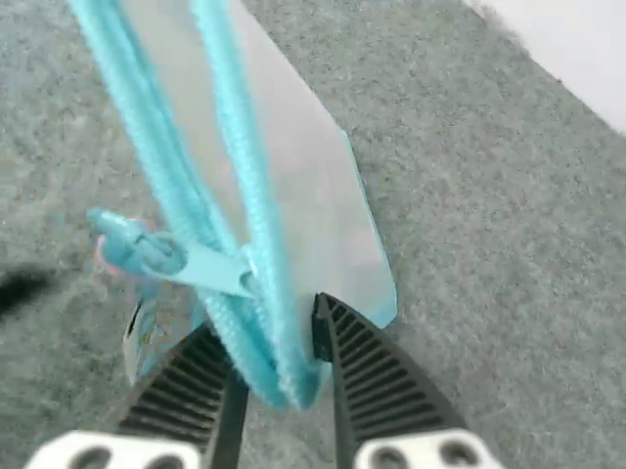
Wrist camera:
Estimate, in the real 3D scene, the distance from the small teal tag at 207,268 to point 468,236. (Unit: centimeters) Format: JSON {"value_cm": 25.3}
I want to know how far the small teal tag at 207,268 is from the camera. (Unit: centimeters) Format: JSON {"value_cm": 9.1}
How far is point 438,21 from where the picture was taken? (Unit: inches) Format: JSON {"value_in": 15.1}
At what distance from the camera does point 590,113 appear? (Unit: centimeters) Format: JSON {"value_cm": 38.4}
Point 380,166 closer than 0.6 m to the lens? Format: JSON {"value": true}
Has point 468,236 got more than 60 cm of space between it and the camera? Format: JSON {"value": false}
